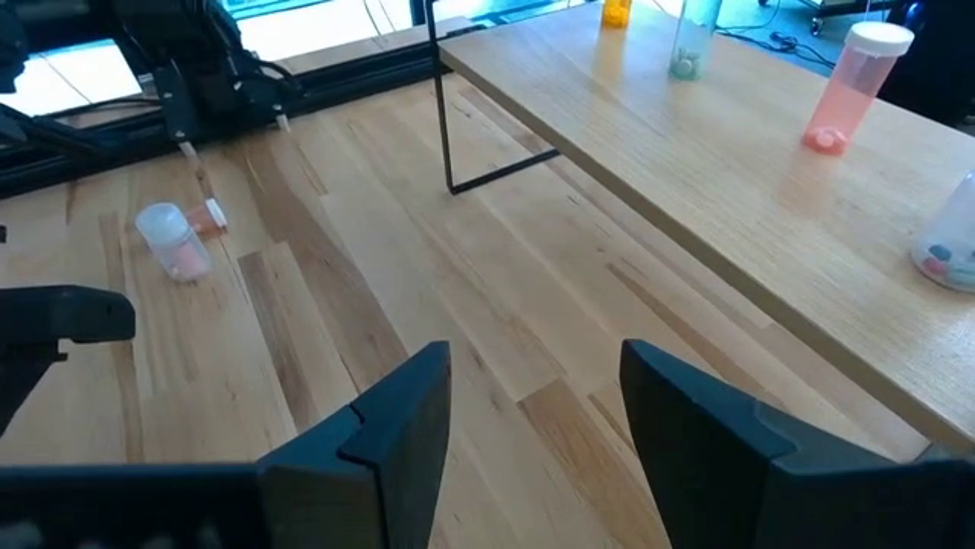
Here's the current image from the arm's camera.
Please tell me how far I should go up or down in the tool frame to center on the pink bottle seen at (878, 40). Up 7.8 cm
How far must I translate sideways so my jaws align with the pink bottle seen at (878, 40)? Right 16.8 cm
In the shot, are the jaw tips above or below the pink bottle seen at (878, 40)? Below
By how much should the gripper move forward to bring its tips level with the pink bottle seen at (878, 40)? About 15.9 cm
